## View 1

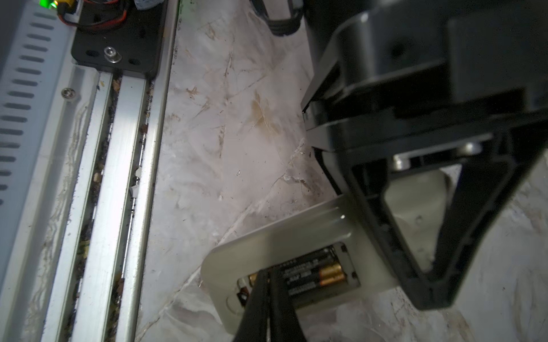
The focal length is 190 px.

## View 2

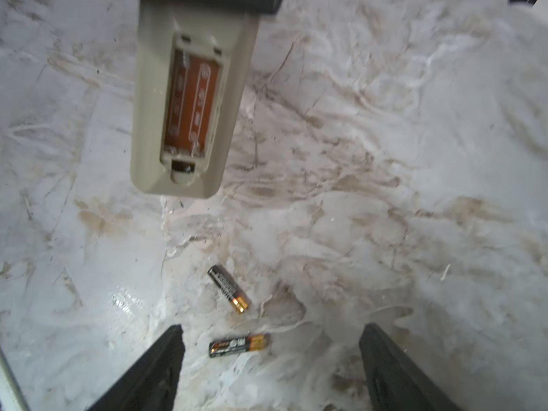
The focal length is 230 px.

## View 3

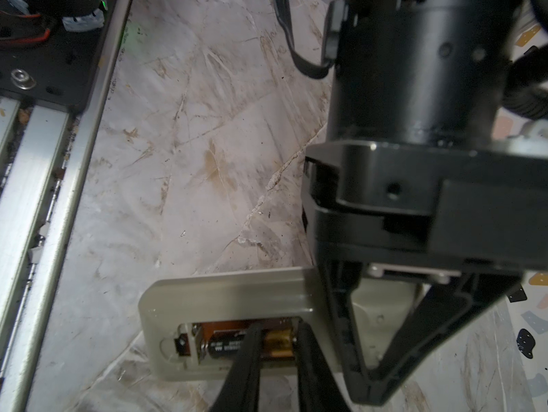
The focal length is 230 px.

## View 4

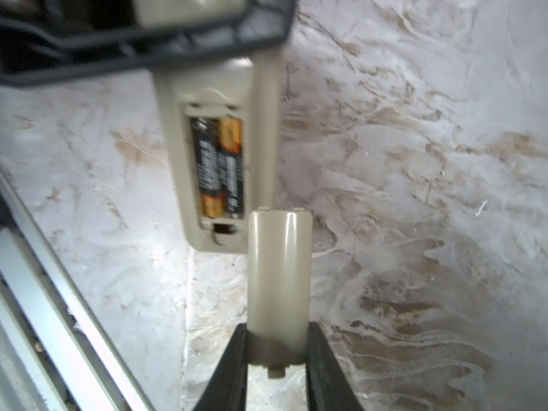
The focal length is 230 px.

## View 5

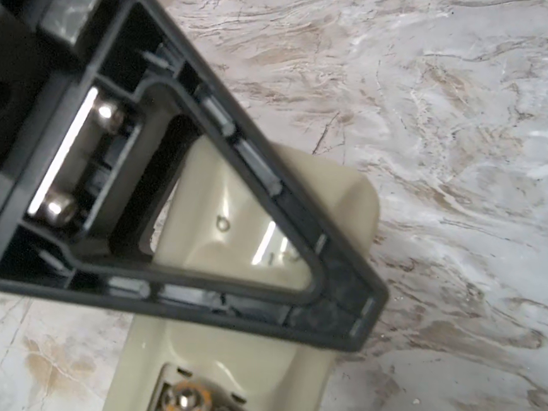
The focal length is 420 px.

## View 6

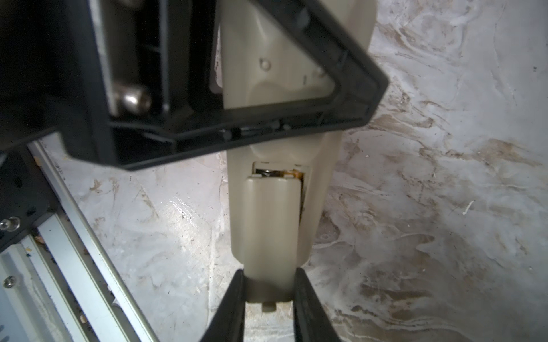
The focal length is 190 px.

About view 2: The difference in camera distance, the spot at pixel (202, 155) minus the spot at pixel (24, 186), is -0.10 m.
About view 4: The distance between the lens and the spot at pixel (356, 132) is 0.22 m.
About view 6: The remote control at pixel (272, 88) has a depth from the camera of 0.06 m.
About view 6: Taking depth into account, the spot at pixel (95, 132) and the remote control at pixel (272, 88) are 0.05 m apart.
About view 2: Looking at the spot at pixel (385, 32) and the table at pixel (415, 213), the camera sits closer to the table at pixel (415, 213).
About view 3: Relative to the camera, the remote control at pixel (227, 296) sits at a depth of 0.10 m.
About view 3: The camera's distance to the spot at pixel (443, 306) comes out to 0.08 m.
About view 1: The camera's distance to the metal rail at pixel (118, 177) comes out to 0.18 m.
